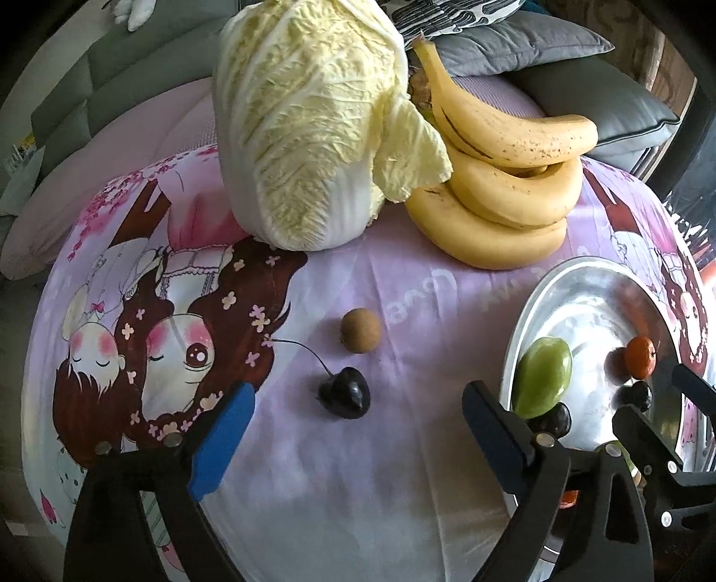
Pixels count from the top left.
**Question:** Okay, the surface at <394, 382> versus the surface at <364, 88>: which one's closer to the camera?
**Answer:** surface at <364, 88>

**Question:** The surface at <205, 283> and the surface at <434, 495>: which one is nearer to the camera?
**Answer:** surface at <434, 495>

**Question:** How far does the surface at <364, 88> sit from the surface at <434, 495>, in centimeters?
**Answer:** 21.5

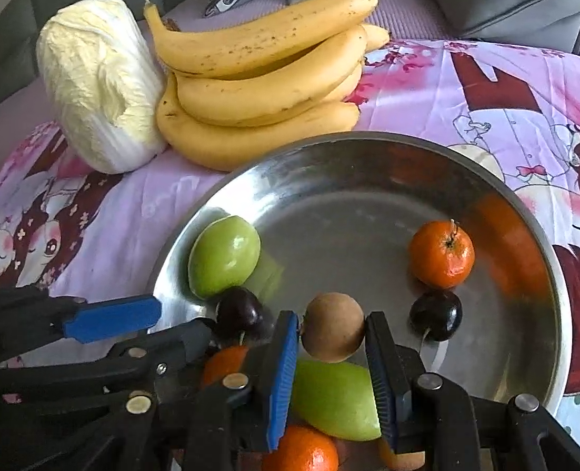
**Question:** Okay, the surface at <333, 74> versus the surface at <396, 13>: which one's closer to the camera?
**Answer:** surface at <333, 74>

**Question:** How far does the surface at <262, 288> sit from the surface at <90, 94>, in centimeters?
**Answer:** 20.4

